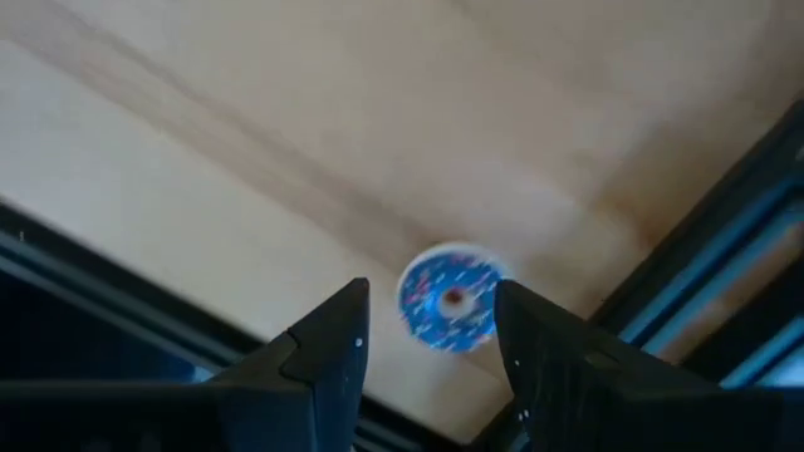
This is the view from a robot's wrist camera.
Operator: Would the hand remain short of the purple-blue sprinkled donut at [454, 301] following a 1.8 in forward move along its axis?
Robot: Yes.
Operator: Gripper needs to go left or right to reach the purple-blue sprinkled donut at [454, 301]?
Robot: right
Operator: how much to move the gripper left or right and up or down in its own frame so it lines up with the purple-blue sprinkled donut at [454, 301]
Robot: Right by 0.6 in, down by 1.9 in.
